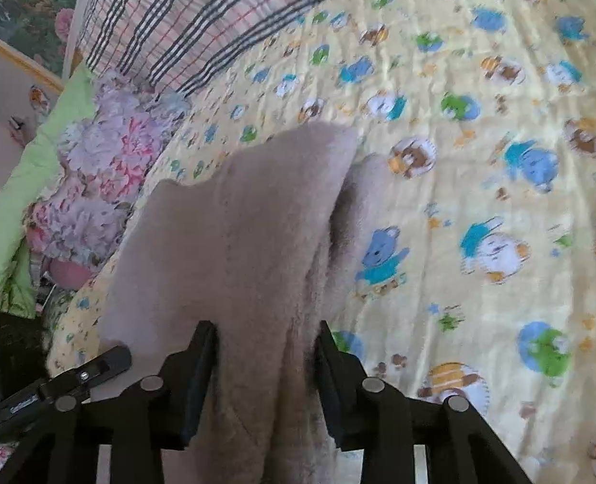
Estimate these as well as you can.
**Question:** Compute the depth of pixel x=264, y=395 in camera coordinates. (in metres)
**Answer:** 0.096 metres.

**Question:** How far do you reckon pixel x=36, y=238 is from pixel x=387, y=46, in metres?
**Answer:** 0.689 metres.

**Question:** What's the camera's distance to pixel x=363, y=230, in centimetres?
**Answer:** 14.6 centimetres.

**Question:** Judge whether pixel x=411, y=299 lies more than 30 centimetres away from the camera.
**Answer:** No.

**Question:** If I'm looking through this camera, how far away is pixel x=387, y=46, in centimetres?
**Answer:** 20.2 centimetres.

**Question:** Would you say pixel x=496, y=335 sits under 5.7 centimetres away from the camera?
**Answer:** No.

